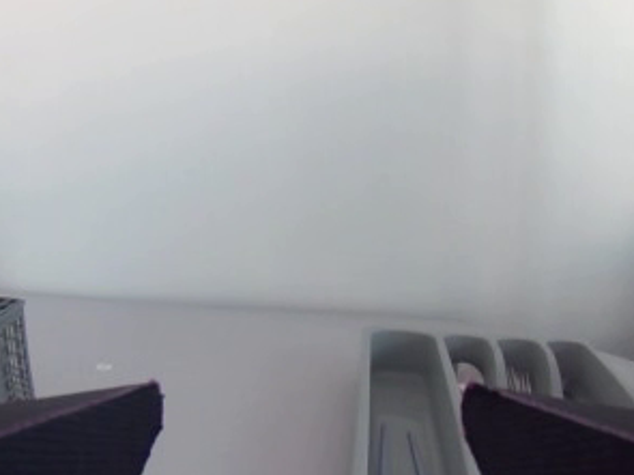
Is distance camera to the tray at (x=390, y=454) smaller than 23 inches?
yes
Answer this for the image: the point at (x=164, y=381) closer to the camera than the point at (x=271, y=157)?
yes
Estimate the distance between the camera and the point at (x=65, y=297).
The distance from the camera to the point at (x=65, y=297) is 31 inches.
